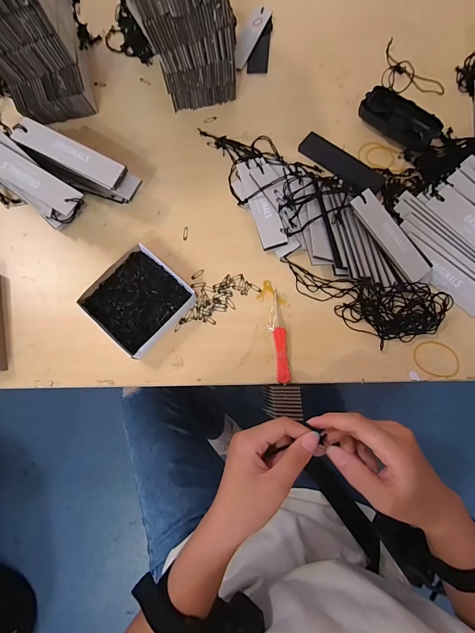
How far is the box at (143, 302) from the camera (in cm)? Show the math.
Edge pixels: (106, 334), (171, 269)
True span ≈ 11.1 cm
Span in pixels = √((171 - 106)² + (334 - 269)²) = 92 px
Focal length ≈ 300 px
Distance = focal length × true span / span in pixels = 300 × 11.1 / 92 = 36.2 cm
